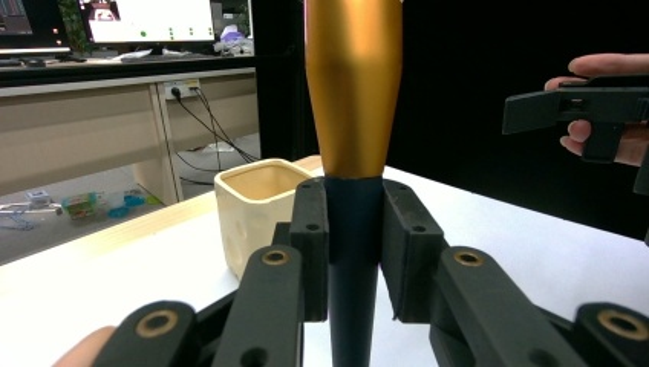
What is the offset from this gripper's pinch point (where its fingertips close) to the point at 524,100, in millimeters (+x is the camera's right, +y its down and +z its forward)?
(123, -63, 106)

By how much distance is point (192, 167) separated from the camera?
221.1cm

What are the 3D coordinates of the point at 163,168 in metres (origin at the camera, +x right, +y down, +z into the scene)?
(-0.787, -0.073, 1.615)

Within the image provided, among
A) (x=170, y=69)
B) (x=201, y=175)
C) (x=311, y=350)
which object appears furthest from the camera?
(x=201, y=175)

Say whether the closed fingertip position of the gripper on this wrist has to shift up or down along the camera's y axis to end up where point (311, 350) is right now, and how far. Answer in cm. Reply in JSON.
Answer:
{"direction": "down", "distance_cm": 13.0}

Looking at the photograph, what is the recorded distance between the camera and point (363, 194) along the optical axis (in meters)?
0.085

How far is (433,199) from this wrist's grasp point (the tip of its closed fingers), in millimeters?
435

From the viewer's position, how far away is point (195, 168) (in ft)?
7.156

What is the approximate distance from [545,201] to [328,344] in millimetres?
929

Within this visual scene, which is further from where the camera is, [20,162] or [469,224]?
[20,162]

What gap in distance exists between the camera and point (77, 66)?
882mm

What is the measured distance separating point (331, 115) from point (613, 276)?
0.438 metres

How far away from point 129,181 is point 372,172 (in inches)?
91.54

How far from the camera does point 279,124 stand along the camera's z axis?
1489 mm

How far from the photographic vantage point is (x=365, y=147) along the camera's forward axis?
0.081 m

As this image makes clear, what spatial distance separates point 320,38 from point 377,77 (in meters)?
0.016

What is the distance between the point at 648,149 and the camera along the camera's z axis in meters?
0.167

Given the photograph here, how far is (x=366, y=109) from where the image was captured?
78 mm

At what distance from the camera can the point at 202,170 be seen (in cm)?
217.0

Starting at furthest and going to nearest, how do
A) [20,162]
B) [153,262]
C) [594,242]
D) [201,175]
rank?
1. [201,175]
2. [20,162]
3. [594,242]
4. [153,262]

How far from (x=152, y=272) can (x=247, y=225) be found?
153mm

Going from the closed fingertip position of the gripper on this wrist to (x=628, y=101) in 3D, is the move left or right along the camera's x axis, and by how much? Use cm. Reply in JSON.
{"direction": "right", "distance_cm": 17.6}

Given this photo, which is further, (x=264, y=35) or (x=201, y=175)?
(x=201, y=175)

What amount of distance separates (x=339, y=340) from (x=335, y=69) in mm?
75

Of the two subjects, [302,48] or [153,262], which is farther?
[302,48]

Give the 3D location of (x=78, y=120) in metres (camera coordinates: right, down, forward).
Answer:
(-0.954, -0.248, 1.280)

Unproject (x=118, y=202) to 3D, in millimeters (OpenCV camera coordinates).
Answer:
(-1093, 100, 1755)
